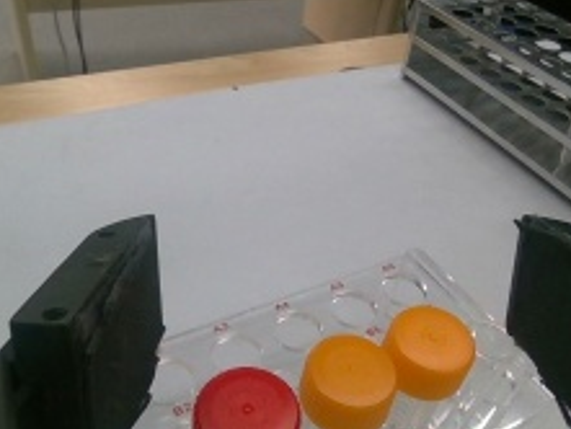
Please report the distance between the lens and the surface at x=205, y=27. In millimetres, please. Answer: 2337 millimetres
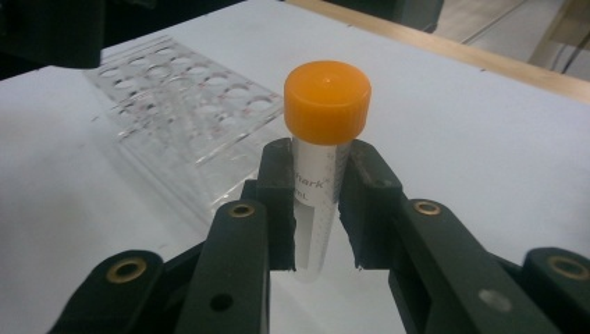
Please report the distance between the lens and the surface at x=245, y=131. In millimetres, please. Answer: 183 millimetres
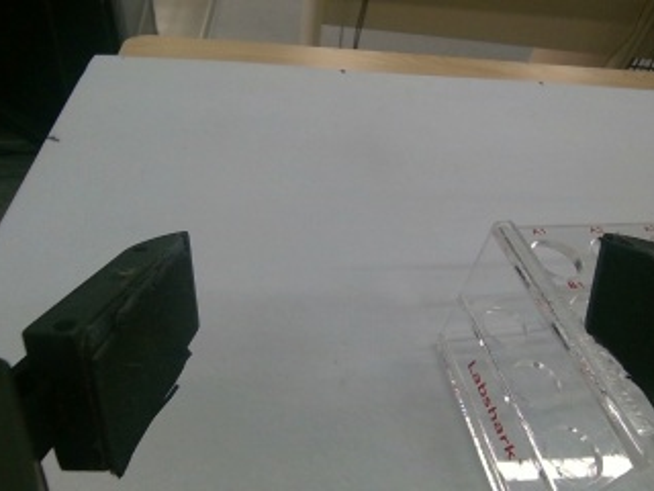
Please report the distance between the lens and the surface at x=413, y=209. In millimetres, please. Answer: 264 millimetres
